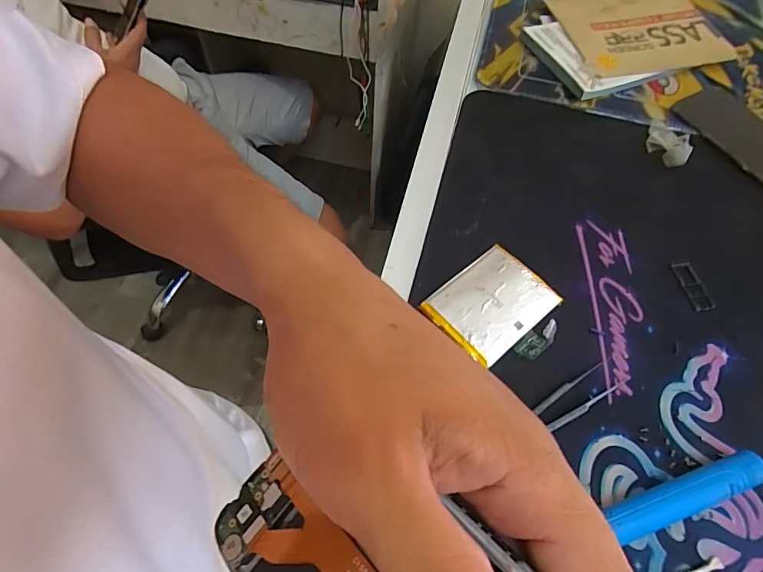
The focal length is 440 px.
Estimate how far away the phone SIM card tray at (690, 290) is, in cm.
32.6
